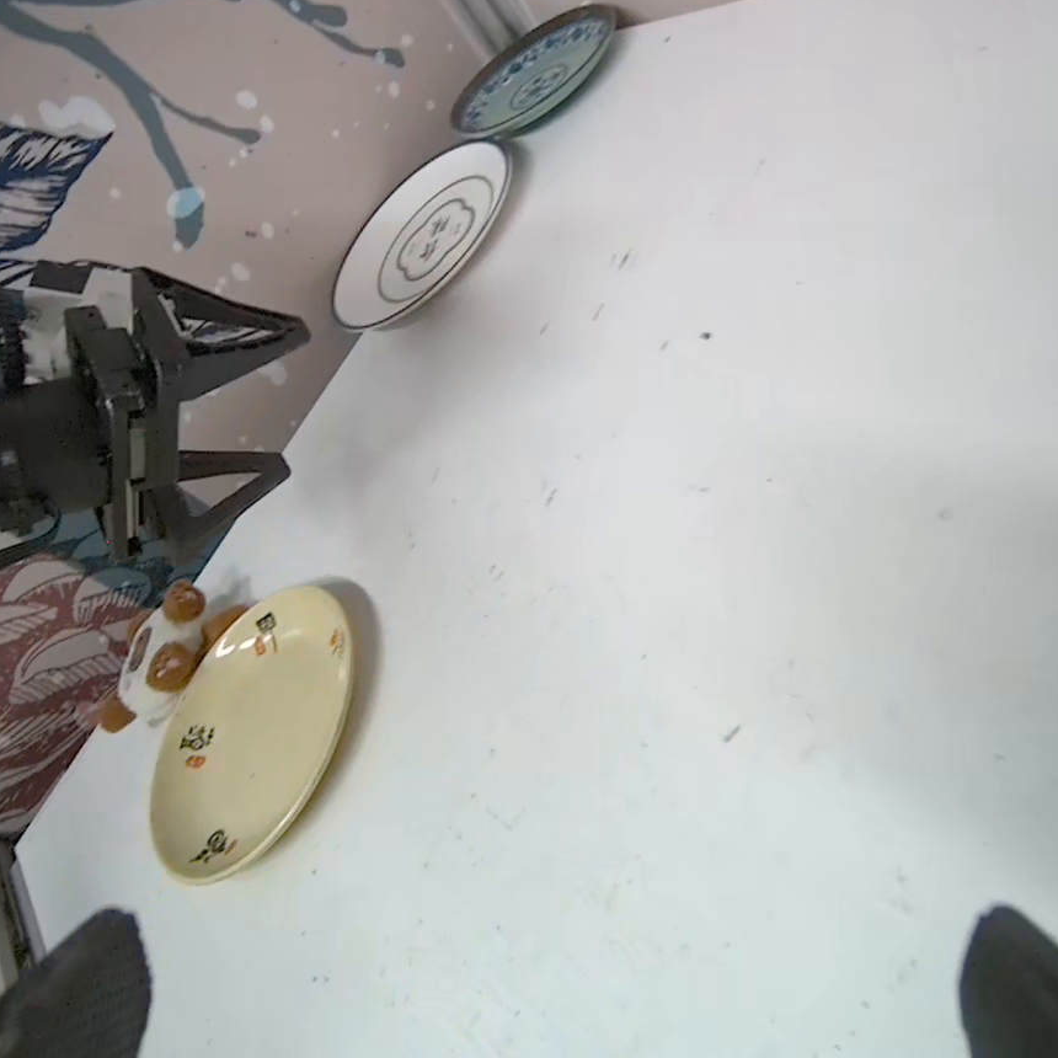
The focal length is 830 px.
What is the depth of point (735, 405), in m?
0.382
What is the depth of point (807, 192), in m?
0.426
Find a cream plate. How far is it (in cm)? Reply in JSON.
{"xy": [260, 715], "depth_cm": 46.2}
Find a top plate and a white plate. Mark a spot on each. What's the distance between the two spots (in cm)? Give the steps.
Top plate: at (530, 79), depth: about 67.7 cm
White plate: at (425, 228), depth: about 66.1 cm
Difference across the image: about 14.5 cm
Depth difference = 67.7 - 66.1 = 1.6 cm
Straight-line distance = sqrt(difference across the image^2 + depth difference^2) = sqrt(14.5^2 + 1.6^2) = 14.6 cm
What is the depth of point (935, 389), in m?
0.325
